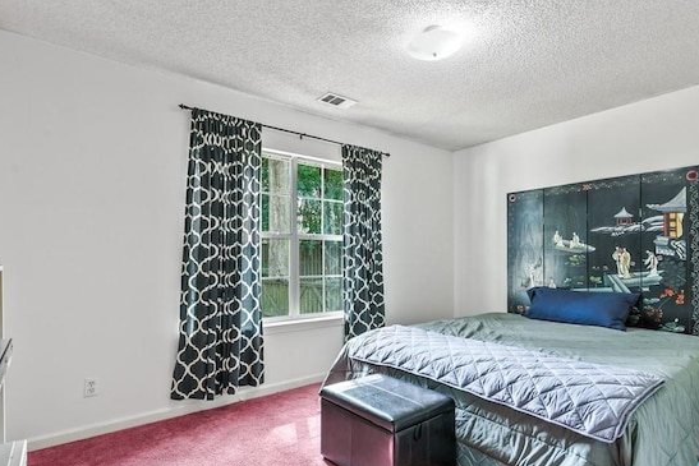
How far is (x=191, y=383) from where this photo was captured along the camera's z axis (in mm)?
3017

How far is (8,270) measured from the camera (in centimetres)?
248

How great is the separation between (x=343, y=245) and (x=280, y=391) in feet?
4.59

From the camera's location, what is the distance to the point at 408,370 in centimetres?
241

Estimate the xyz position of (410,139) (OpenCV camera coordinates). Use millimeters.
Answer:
(681, -1026, 4545)

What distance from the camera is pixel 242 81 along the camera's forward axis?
3.12 meters

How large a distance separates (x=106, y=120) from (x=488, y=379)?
9.27 ft

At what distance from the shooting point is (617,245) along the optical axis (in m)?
3.44

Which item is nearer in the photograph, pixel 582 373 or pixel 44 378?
pixel 582 373

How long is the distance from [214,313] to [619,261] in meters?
3.31

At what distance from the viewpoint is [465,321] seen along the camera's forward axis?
342 centimetres

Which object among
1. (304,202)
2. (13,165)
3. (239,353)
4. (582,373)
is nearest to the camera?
(582,373)

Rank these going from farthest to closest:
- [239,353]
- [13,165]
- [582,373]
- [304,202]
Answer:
[304,202] > [239,353] > [13,165] > [582,373]

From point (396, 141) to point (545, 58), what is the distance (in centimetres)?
196

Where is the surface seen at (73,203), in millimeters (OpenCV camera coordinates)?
(-1715, -184, 2690)

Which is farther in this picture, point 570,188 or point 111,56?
point 570,188

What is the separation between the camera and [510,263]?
4286 mm

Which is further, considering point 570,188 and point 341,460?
point 570,188

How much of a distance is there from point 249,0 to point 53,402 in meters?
2.57

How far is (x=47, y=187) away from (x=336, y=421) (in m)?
2.21

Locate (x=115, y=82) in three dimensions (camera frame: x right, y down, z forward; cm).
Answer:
(-155, -100, 285)

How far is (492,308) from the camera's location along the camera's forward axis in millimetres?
4485

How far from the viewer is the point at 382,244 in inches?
168
